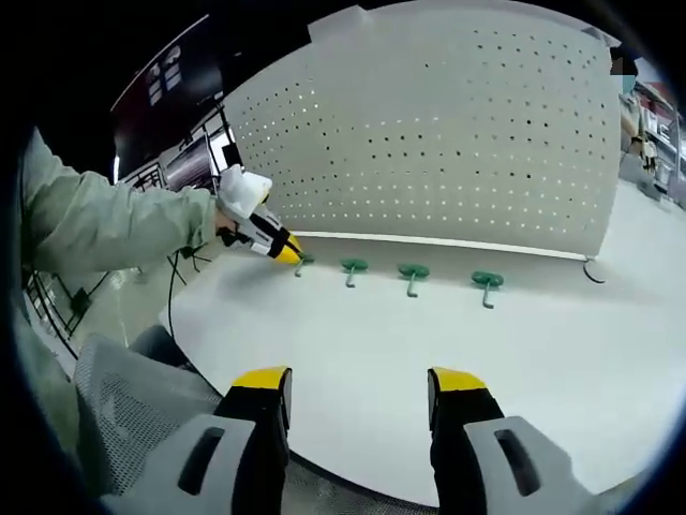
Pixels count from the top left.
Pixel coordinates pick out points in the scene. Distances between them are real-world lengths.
Q: What's the straight distance from the spot at (306, 326) over to the spot at (264, 195)? Reply in plain English.
A: My estimate is 200 mm.
Q: How much deeper does the spot at (284, 192) sit in the image than the spot at (298, 297)? Reply in plain English.
A: Roughly 110 mm farther from the camera.
Q: I want the one farther from the camera, the spot at (264, 195) or the spot at (299, 381). Reply in plain English.
A: That would be the spot at (264, 195).
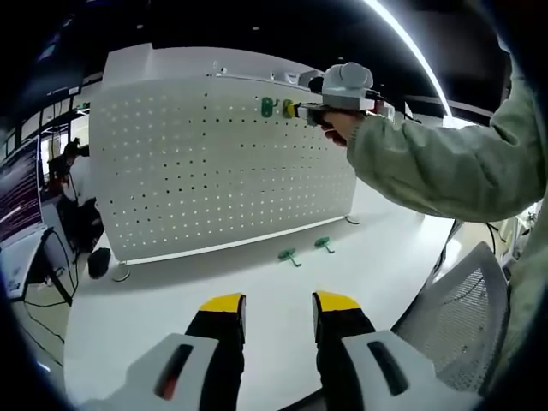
Q: What's the straight distance from the spot at (154, 228) over to the spot at (385, 324)? Reply in plain English.
A: My estimate is 467 mm.
Q: How much deeper does the spot at (154, 228) sit in the image than the spot at (428, 163)? Reply in plain English.
A: Roughly 143 mm farther from the camera.
Q: I want the one farther from the camera, the spot at (385, 324) or the spot at (149, 177). Reply in plain English.
A: That would be the spot at (149, 177).
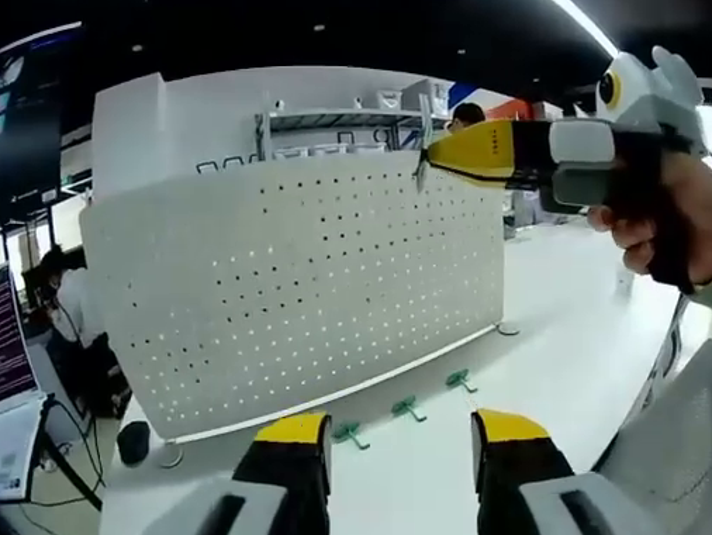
Q: What's the straight distance from the spot at (524, 255) over to the spot at (349, 383)? Reply in plain English.
A: My estimate is 996 mm.
Q: How much deeper does the spot at (289, 85) sit in the image than the spot at (189, 106)? Reply in plain English.
A: Roughly 354 mm farther from the camera.
Q: I want the one farther from the camera, the spot at (524, 255) or the spot at (349, 383). Reply in plain English.
A: That would be the spot at (524, 255).
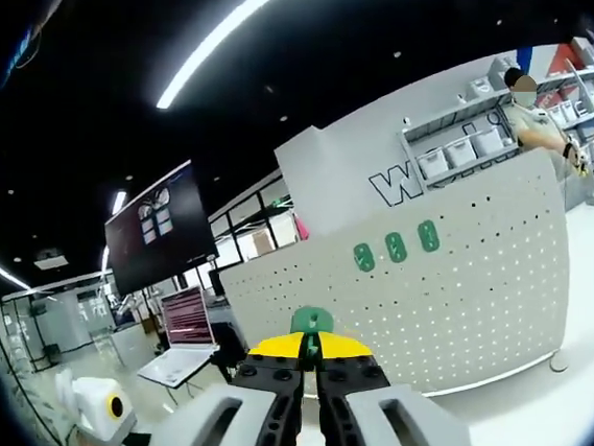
Q: What's the straight distance from the spot at (229, 66) over to the spot at (319, 315)? Reply in plain English.
A: My estimate is 2370 mm.
Q: How much deeper does the spot at (161, 328) sit in the image than the spot at (280, 85)? Reply in plain English.
A: Roughly 1069 mm farther from the camera.
Q: I want the one farther from the camera, the spot at (229, 66) or the spot at (478, 296). Reply in plain English.
A: That would be the spot at (229, 66).
